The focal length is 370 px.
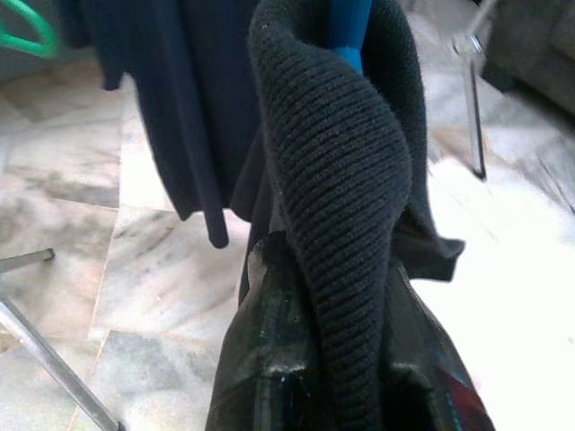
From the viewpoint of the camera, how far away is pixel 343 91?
0.199 ft

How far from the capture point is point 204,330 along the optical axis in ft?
2.484

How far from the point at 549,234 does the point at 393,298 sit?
3.582 ft

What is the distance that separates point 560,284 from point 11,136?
1.515 m

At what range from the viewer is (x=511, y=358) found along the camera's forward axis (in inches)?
29.81

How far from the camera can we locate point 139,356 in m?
0.723

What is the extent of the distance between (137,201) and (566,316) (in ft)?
3.489

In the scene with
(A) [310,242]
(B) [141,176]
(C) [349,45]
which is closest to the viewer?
(A) [310,242]

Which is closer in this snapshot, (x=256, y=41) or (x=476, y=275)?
(x=256, y=41)

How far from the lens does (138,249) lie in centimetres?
85.7

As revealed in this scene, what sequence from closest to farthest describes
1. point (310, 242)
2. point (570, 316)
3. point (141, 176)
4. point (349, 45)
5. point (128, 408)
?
1. point (310, 242)
2. point (349, 45)
3. point (128, 408)
4. point (570, 316)
5. point (141, 176)

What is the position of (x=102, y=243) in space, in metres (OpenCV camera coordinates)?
(-0.447, 0.064, 0.860)

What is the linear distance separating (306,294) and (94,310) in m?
0.847

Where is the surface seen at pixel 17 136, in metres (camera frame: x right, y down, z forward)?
(-0.786, -0.235, 1.033)

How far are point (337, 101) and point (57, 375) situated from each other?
681 millimetres

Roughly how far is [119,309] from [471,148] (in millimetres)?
1059

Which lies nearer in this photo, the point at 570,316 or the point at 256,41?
the point at 256,41

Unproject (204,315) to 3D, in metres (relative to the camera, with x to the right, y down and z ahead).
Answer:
(-0.183, 0.212, 0.776)

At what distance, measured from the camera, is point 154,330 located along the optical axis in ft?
2.471

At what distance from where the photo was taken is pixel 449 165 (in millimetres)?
1049

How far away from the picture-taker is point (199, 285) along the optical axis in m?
0.816

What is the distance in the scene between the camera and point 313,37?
0.264 feet

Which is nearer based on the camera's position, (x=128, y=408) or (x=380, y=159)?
(x=380, y=159)
